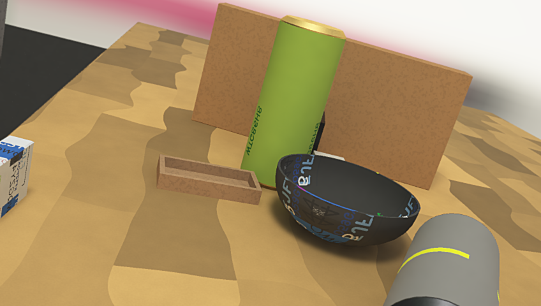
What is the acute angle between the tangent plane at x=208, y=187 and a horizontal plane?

~90°.

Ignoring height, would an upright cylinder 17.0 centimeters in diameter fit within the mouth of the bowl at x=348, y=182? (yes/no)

No.

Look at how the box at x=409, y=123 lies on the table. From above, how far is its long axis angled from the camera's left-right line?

~7°.

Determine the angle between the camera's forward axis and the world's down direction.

~73°.

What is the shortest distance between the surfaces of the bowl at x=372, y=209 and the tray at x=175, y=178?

~1.2 centimeters.

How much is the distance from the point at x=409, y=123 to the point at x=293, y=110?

~17.2 centimeters.

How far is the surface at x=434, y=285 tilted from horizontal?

~19°.

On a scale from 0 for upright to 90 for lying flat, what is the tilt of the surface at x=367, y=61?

~0°.

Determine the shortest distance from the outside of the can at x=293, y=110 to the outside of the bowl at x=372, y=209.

~0.6 centimeters.

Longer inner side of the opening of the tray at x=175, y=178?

~6.8 centimeters.

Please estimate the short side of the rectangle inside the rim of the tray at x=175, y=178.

~3.1 centimeters.

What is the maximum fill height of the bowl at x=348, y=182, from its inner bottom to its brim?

~3.2 centimeters.

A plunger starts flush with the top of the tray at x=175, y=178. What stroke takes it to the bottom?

~0.8 centimeters.

